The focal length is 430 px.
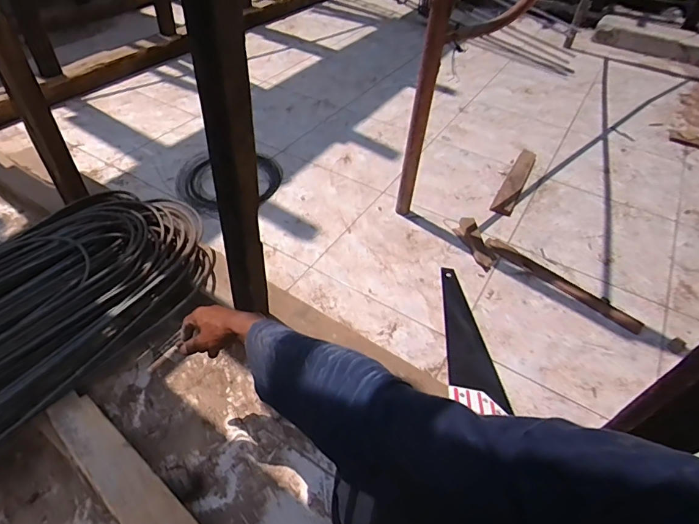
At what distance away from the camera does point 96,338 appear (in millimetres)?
900

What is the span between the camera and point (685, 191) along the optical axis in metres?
1.509

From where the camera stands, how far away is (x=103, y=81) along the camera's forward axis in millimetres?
1751

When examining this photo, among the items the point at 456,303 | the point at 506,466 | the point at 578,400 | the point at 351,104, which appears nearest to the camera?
the point at 506,466

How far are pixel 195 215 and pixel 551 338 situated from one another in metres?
0.877

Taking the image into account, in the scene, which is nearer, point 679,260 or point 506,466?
point 506,466

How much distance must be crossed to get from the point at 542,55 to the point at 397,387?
7.428 ft

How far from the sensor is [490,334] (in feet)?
3.339

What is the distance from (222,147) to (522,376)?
2.501ft

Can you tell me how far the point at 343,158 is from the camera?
1.486 m

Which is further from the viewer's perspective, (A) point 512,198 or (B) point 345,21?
(B) point 345,21

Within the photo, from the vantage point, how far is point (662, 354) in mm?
1010

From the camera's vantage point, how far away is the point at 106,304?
2.684 ft

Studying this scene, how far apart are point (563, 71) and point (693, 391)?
2.081 meters

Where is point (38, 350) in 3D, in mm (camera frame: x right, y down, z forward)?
(-605, 172, 797)

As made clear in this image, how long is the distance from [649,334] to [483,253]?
1.365 feet

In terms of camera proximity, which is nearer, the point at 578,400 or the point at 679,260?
the point at 578,400

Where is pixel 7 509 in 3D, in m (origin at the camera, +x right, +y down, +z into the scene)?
(-0.564, 0.408, 0.671)

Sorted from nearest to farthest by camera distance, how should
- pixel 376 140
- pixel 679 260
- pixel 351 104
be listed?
pixel 679 260, pixel 376 140, pixel 351 104

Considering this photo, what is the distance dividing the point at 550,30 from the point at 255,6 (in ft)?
5.191

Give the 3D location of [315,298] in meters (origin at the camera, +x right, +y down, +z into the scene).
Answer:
(-0.086, 0.088, 1.042)

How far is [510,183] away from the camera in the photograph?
4.649 ft

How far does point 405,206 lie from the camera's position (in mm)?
1275
